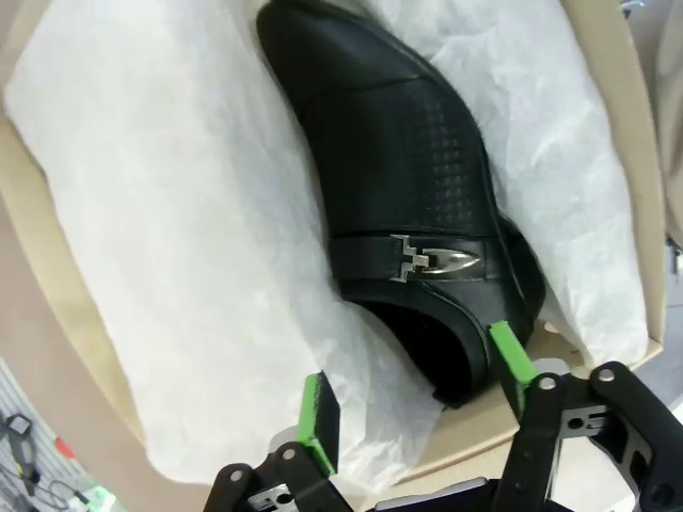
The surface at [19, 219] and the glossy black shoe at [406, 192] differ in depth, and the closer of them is the glossy black shoe at [406, 192].
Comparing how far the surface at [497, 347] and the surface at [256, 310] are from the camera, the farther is the surface at [256, 310].
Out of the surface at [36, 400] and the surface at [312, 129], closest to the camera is the surface at [312, 129].
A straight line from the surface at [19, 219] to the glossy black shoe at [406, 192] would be 27.8 cm long.
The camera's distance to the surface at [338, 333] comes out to 19.3 cm.
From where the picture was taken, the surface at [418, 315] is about 21.7 cm away.
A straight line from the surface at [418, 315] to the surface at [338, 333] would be 5.2 cm long.
